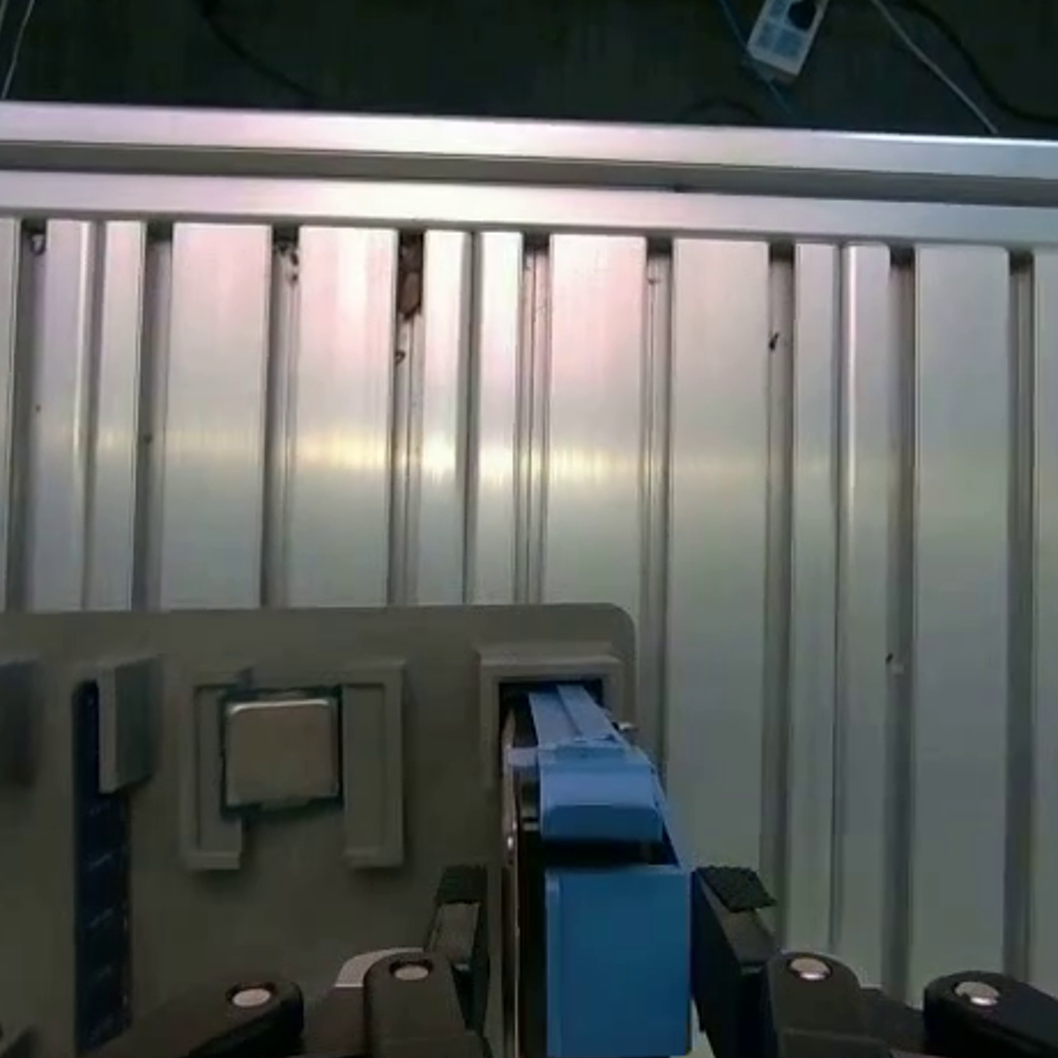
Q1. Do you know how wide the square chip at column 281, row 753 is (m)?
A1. 0.033 meters

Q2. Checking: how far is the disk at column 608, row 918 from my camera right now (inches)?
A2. 5.0 inches

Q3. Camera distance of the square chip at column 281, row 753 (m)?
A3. 0.267 meters

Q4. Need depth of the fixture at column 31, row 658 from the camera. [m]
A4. 0.273 meters

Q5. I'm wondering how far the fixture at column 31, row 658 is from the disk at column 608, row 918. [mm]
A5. 220 millimeters

